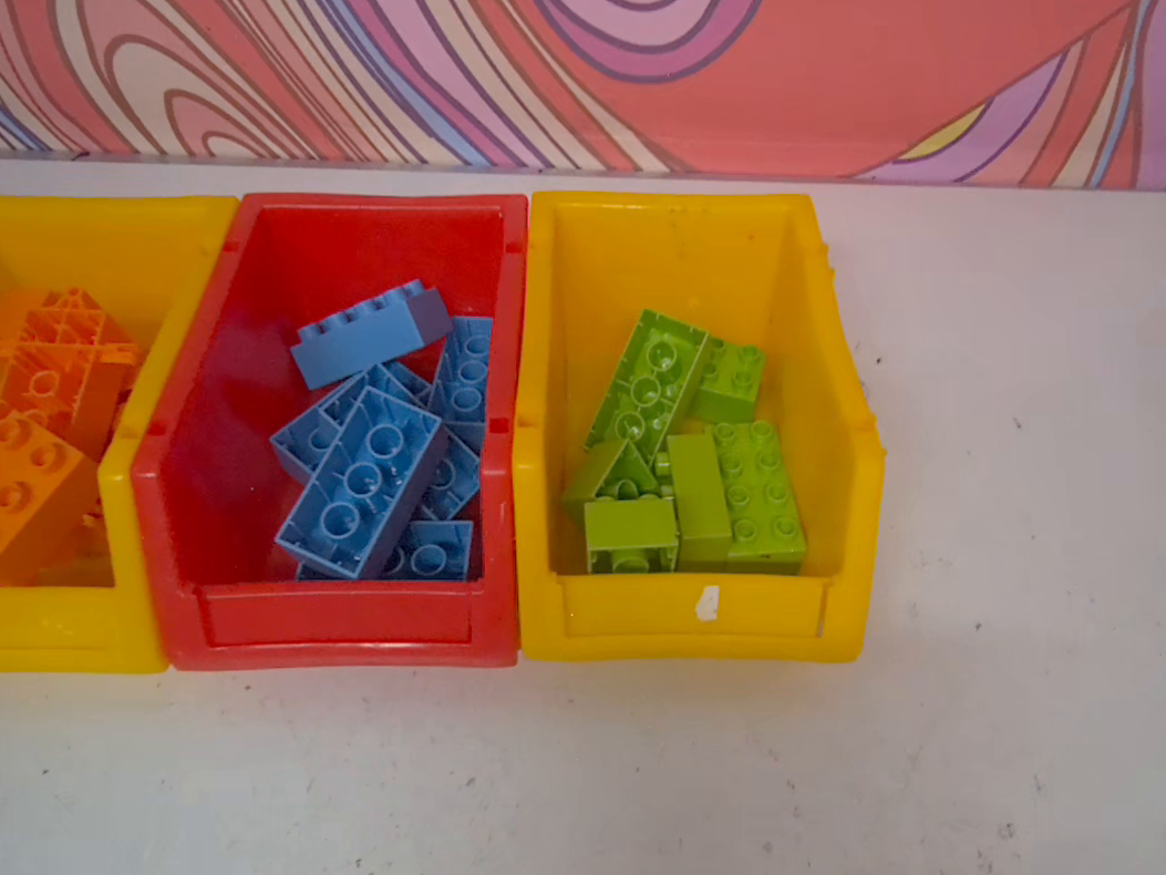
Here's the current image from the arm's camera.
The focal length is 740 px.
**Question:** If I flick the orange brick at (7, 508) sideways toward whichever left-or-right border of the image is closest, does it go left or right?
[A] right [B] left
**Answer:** [B] left

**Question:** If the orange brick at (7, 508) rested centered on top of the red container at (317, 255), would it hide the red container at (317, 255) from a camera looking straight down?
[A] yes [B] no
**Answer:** [B] no

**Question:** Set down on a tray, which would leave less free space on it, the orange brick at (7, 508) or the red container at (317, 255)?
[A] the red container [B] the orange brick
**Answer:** [A] the red container

